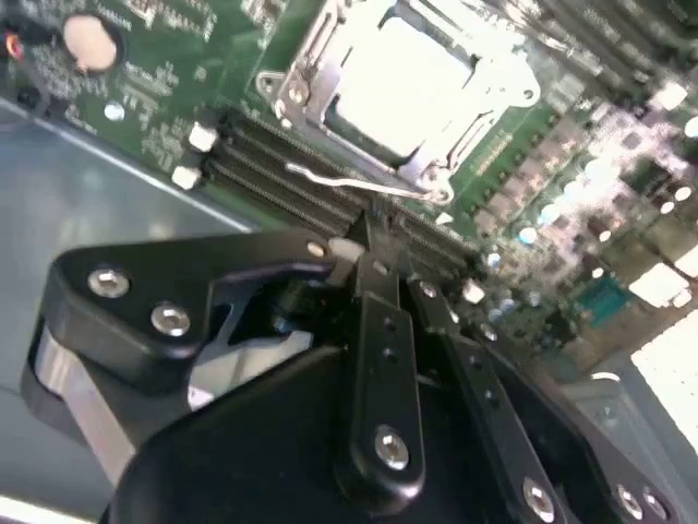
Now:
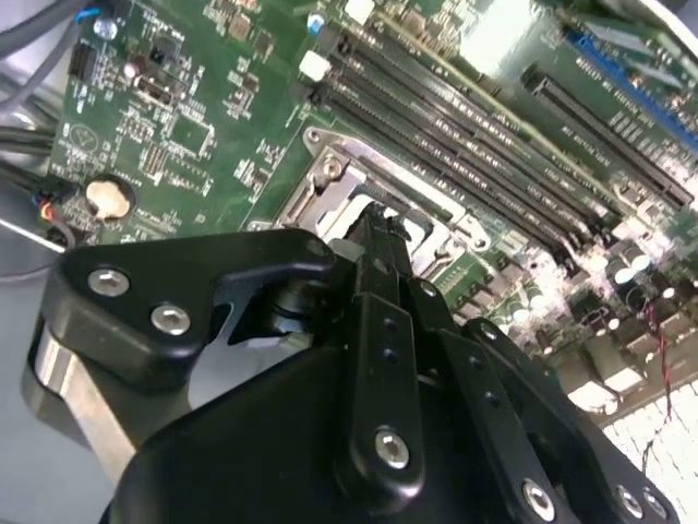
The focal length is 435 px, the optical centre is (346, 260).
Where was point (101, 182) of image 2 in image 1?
[82, 20]
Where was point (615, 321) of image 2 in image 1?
[685, 190]
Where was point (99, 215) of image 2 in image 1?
[79, 65]
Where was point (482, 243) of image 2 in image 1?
[530, 95]
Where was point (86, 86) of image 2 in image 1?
out of view
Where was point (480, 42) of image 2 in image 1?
out of view
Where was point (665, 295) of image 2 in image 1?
out of view
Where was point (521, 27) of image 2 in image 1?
out of view
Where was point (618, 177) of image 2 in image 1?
out of view
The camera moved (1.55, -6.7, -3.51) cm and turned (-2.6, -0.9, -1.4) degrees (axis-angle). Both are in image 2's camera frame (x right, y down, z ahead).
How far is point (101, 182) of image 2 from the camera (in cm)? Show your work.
In image 1: (82, 20)
Lens distortion: small
Corrected for the turn = (82, 20) rotated by (2.6, 0.9, 1.4) degrees = (91, -10)
Shift in y = -10 - 182 = -192 px
Pixels from centre = -10 - 260 = -270 px
Depth = (focal length * move down - pixels from centre * move ahead) / shift = (435 * (-6.7) - (-270) * (-3.51)) / (-192) = (-2914.5 - 947.7) / (-192) = -3862.2 / (-192) = 20.1 cm
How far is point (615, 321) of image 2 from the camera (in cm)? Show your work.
In image 1: (685, 190)
Lens distortion: small
Corrected for the turn = (685, 190) rotated by (2.6, 0.9, 1.4) degrees = (701, 177)
Shift in y = 177 - 321 = -144 px
Pixels from centre = 177 - 260 = -83 px
Depth = (focal length * move down - pixels from centre * move ahead) / shift = (435 * (-6.7) - (-83) * (-3.51)) / (-144) = (-2914.5 - 291.33) / (-144) = -3205.83 / (-144) = 22.3 cm
